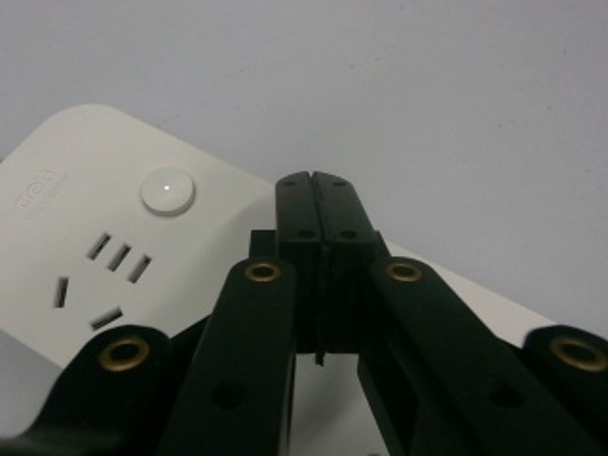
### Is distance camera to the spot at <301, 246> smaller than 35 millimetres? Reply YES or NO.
NO

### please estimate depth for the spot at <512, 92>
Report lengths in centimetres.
around 18.7 centimetres

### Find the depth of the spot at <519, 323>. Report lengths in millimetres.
around 109 millimetres

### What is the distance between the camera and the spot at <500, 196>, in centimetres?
around 16.3 centimetres

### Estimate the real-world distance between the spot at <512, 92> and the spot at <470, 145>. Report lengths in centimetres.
around 3.9 centimetres

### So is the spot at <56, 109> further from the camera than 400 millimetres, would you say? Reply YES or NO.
NO

